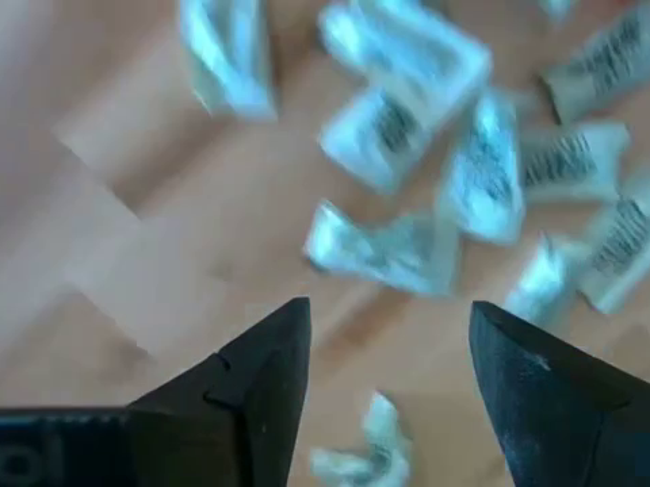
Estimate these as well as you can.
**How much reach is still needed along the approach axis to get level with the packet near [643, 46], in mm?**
99 mm.

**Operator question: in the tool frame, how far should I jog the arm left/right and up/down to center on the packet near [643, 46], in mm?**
Right by 107 mm; up by 72 mm.

